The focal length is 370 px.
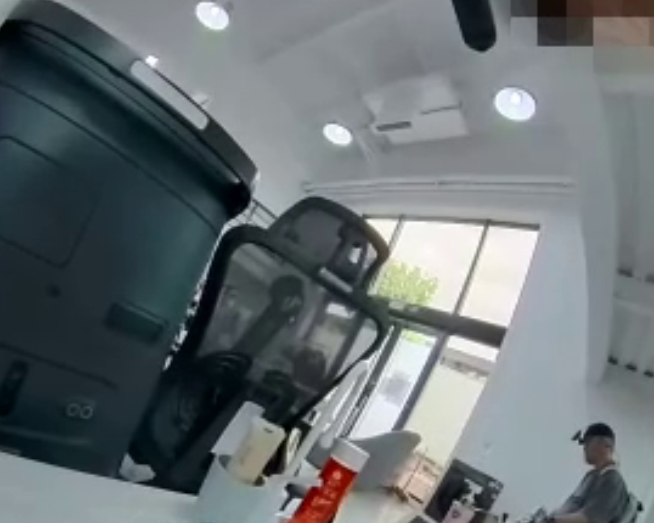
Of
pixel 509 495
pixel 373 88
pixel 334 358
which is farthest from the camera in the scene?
pixel 373 88

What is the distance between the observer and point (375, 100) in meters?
5.751

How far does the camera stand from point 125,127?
452 millimetres

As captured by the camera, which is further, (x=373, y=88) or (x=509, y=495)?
(x=373, y=88)

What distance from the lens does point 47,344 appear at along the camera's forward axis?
1.246 ft

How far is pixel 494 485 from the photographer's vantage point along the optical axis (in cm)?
341.3

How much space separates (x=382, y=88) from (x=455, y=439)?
4.793 m

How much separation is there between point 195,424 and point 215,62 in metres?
5.916

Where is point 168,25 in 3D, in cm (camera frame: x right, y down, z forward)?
(-198.6, -360.6, 487.0)

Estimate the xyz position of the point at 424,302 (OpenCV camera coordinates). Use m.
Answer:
(1.504, 0.600, 5.974)

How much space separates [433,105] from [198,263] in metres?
5.598

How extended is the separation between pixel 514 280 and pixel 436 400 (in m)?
1.940

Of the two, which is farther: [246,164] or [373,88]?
[373,88]

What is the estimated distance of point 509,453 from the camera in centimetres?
411.2

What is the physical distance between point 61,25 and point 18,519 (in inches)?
21.86

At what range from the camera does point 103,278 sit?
0.444 m

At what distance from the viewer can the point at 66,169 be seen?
39.3cm

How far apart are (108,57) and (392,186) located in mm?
6294

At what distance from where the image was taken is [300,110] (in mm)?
6437

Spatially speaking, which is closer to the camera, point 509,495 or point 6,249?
point 6,249

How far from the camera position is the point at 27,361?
358 mm

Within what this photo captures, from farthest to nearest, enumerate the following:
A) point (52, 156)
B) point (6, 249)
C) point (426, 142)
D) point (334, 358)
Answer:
point (426, 142), point (334, 358), point (52, 156), point (6, 249)

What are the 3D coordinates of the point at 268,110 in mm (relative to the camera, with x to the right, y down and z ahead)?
(-840, -2520, 6164)
